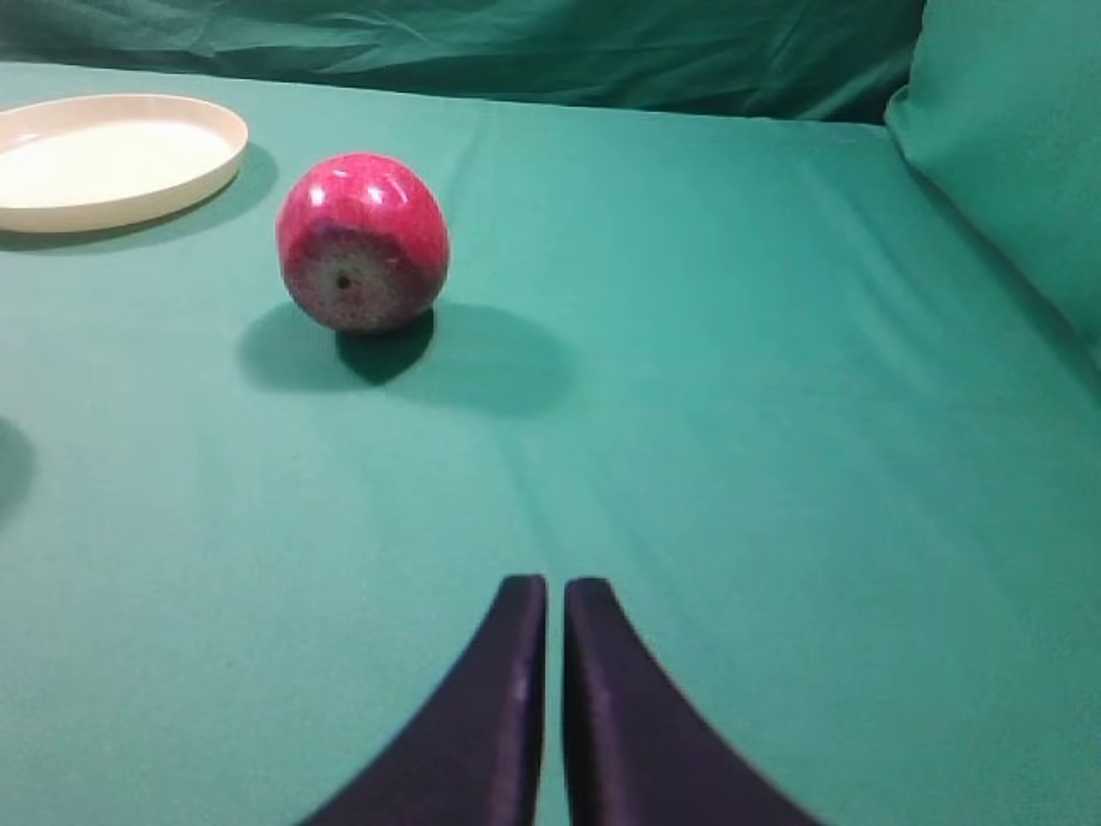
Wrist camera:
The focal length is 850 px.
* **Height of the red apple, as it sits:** 7.8 cm.
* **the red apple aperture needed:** 7.4 cm.
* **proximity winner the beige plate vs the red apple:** The red apple.
